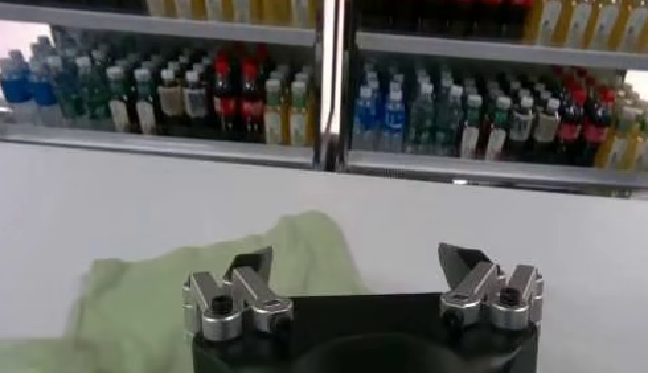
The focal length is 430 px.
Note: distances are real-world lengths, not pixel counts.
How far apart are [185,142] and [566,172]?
1034 millimetres

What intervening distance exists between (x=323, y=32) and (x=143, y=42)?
64.3 centimetres

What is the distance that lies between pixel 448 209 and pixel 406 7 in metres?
0.86

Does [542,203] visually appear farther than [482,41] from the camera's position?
No

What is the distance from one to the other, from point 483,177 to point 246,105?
0.67m

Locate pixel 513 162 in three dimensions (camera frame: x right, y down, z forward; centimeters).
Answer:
(53.1, -6.8, 116.2)

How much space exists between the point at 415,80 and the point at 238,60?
0.50m

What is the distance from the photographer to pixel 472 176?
113.4 cm

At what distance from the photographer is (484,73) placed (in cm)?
129.1

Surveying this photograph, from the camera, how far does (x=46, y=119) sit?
125.8 cm

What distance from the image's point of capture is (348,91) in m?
1.10

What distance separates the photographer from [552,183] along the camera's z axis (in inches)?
43.66

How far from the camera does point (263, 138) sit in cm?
125.9

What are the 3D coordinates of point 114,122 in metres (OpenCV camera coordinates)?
(-0.575, -0.177, 1.257)

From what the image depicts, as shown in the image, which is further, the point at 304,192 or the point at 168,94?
the point at 168,94

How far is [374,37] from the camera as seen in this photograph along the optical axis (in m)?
1.04

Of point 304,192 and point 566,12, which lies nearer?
point 304,192

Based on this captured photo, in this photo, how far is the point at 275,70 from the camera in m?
1.25

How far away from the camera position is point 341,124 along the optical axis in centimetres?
113.8

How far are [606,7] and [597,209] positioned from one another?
35.09 inches

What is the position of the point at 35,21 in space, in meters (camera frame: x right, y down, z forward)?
(-0.696, -0.399, 1.119)
